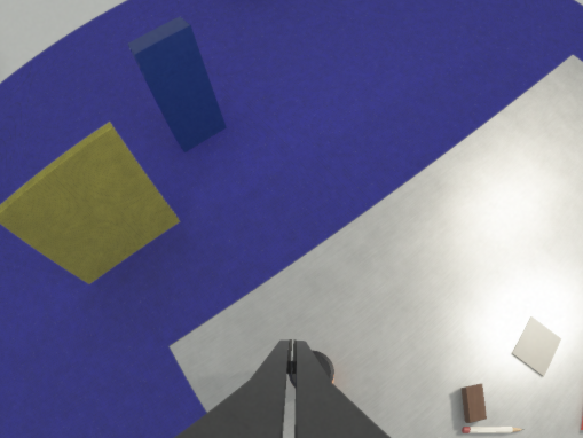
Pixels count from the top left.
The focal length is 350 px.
What is the depth value of the spot at column 192, row 174? Measure in metres.
Roughly 1.75 m from the viewpoint.
What's the distance from my viewpoint to the tile located at column 536, row 346? Measure in metres.
0.45 m.
I'm trying to tell which is farther from the camera, the spot at column 141, row 427 or the spot at column 245, row 45.
My answer is the spot at column 245, row 45.
Which one is less deep in the scene, the pencil located at column 489, row 429 or the spot at column 502, row 65?
the pencil located at column 489, row 429
